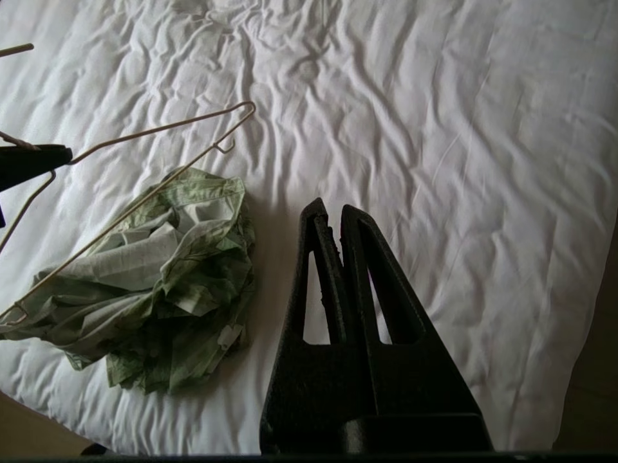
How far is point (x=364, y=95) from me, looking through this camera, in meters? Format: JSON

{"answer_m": 0.642}

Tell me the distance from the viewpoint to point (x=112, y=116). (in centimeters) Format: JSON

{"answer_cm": 71.8}

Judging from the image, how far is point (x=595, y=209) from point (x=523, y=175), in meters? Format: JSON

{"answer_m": 0.103}

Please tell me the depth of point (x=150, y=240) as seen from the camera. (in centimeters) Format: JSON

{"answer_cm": 57.2}

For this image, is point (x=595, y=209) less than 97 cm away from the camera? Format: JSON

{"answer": true}

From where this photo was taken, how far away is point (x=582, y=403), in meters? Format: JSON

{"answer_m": 1.025}

